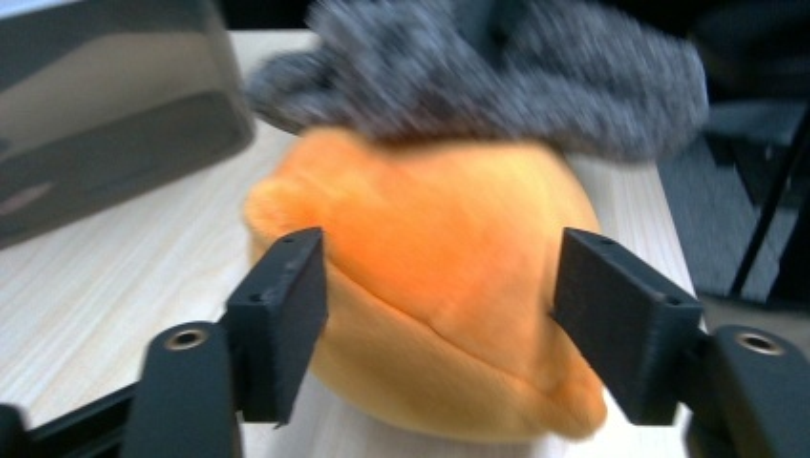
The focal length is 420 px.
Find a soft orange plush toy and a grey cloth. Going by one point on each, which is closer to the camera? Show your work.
Soft orange plush toy: pixel (442, 205), depth ≈ 11.9 cm
Grey cloth: pixel (595, 90), depth ≈ 15.1 cm
Compare the depths: 11.9 < 15.1
Closer to the camera: soft orange plush toy
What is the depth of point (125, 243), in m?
0.251
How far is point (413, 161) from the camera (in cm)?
10.7
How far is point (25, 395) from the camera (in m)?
0.188
